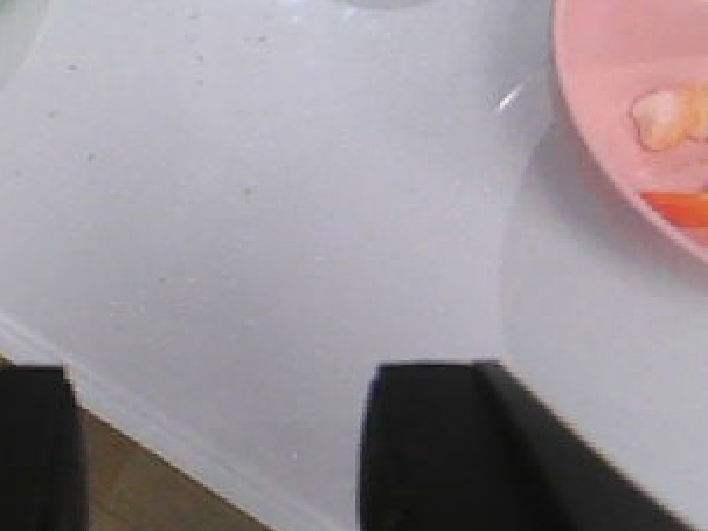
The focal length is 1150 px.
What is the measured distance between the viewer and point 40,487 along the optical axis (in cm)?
8.9

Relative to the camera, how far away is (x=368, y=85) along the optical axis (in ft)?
1.17

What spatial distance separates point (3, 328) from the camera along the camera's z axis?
0.32 metres

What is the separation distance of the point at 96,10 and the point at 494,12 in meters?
0.13

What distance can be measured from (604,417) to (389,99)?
0.358 feet

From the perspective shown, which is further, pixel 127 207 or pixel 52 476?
pixel 127 207

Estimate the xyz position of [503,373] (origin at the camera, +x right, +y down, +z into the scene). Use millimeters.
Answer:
(14, 10, 111)

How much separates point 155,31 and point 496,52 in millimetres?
107

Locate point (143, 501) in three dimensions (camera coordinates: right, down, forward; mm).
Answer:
(-197, 220, 1092)

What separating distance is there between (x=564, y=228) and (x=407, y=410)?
251mm

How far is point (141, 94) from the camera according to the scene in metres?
0.35

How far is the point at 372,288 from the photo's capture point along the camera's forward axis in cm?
33.7

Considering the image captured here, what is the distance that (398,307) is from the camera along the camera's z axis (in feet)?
1.10

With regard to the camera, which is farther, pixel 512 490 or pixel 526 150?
pixel 526 150

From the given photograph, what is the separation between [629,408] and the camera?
334 mm

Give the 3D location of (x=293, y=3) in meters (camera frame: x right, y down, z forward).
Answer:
(-0.019, -0.083, 0.361)

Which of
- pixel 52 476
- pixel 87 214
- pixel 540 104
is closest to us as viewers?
pixel 52 476

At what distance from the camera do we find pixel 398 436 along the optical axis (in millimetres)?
101

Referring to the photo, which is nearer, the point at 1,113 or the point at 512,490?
the point at 512,490

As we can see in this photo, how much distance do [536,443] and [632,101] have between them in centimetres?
26.8

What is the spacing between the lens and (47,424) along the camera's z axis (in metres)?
0.10

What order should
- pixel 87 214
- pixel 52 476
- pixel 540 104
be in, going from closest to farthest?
pixel 52 476, pixel 87 214, pixel 540 104

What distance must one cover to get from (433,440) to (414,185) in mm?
250
